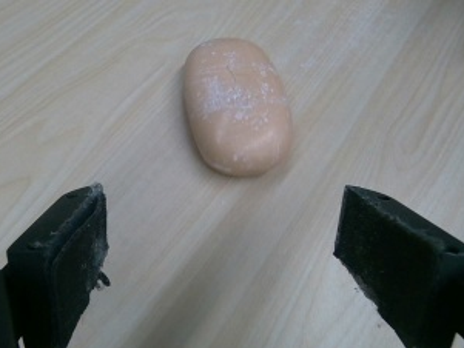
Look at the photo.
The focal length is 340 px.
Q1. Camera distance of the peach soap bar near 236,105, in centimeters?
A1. 18.0 centimeters, roughly.

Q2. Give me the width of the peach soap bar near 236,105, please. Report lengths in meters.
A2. About 0.057 meters.

